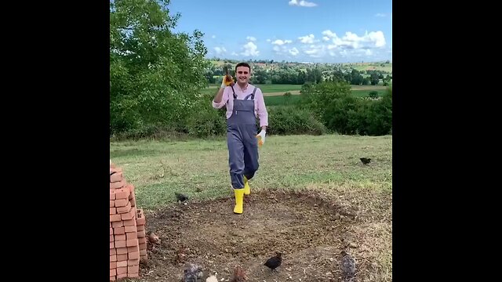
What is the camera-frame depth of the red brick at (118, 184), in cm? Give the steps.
Edge pixels: (109, 185), (125, 183)
Physical size parallel to the image plane ≈ 9.6 cm
Size in pixels = sqrt((125 - 109)^2 + (185 - 183)^2) = 16 px
Focal length ≈ 490 px
Depth = focal length * physical size / size in pixels = 490 * 9.6 / 16 = 294.0 cm
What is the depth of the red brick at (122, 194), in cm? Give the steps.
Edge pixels: (115, 193), (130, 193)
Physical size parallel to the image plane ≈ 8.8 cm
Size in pixels = 130 - 115 = 15 px
Depth = focal length * physical size / size in pixels = 490 * 8.8 / 15 = 287.5 cm
